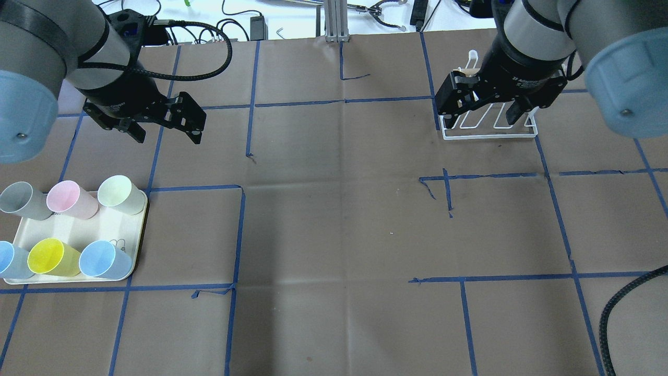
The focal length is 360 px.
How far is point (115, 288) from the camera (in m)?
0.807
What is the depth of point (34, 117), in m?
0.277
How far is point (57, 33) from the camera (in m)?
0.305
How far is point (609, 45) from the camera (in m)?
0.239
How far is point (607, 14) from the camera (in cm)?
24.2
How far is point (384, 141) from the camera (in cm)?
92.4
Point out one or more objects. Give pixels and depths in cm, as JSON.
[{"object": "pink cup", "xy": [66, 197], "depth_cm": 86.1}, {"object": "black power adapter", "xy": [259, 30], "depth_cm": 119.4}, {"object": "grey cup", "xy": [18, 198], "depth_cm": 86.3}, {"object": "aluminium frame post", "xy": [335, 11], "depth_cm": 97.5}]
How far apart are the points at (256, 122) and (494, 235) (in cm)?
65.2
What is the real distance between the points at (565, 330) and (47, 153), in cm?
131.0
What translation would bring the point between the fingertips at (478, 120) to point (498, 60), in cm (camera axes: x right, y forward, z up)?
-3.5, -14.5, 3.8
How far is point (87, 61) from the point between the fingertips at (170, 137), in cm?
21.3
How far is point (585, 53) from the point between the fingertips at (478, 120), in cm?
27.9
